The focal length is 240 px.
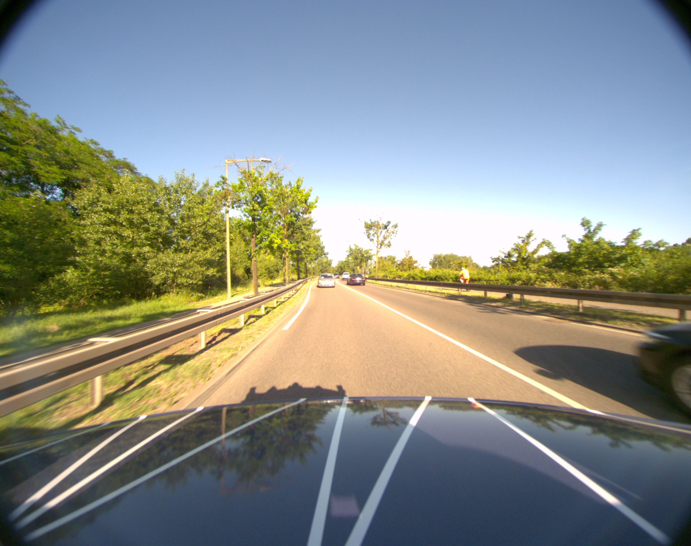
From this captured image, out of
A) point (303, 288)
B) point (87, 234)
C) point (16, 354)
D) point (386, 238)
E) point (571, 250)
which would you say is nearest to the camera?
point (16, 354)

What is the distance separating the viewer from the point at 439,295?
14.1 m

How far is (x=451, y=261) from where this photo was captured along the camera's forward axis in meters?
29.8

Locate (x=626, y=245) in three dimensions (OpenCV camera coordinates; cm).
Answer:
(1197, -131, 1039)

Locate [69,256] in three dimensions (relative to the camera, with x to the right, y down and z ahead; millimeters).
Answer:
(-9579, -677, 8370)

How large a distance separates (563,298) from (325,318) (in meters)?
7.49

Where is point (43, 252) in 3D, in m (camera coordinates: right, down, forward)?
(-9.80, -0.77, 7.84)

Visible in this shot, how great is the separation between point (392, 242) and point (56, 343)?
30.9 m

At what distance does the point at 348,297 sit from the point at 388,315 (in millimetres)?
6731

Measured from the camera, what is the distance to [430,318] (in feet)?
27.0

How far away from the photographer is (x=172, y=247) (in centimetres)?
1349

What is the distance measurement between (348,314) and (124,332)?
22.3ft

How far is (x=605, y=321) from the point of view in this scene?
617cm

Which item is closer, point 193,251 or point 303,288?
point 193,251

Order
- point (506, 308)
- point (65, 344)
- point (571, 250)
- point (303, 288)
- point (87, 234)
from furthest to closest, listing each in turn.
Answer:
1. point (303, 288)
2. point (571, 250)
3. point (87, 234)
4. point (506, 308)
5. point (65, 344)

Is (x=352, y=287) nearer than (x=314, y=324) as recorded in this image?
No

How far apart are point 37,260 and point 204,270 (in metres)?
7.34

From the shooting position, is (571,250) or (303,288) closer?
(571,250)

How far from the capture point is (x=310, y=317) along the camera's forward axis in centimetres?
896

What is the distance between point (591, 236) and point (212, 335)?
1884cm

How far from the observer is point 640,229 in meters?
10.5

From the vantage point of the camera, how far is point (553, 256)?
14.5 m

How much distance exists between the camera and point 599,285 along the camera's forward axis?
10505 mm
